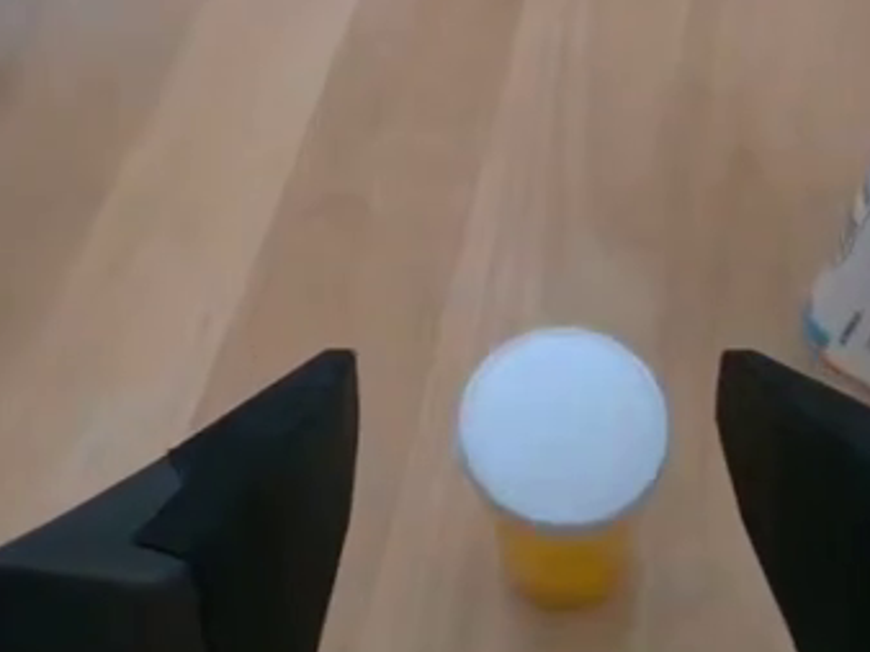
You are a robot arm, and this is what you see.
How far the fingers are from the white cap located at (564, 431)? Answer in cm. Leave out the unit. 0.6
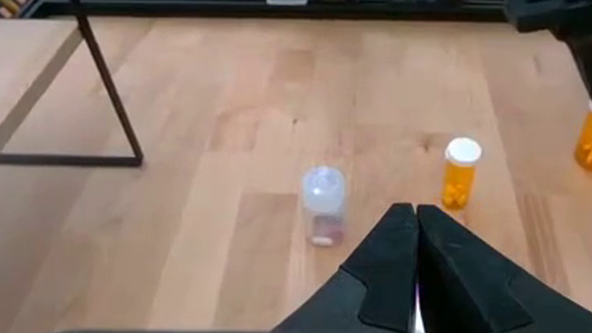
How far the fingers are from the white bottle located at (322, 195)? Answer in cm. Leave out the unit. 26.6
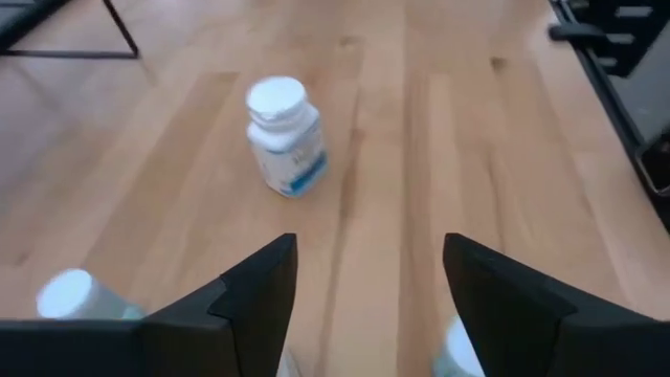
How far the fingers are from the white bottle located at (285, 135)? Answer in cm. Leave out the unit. 13.7
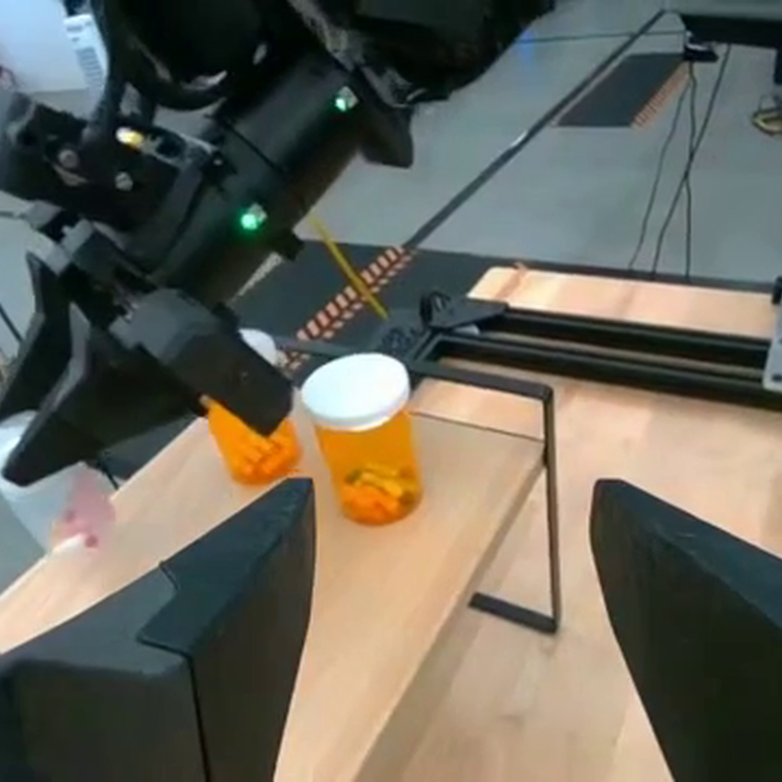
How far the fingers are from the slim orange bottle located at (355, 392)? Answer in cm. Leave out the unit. 18.2
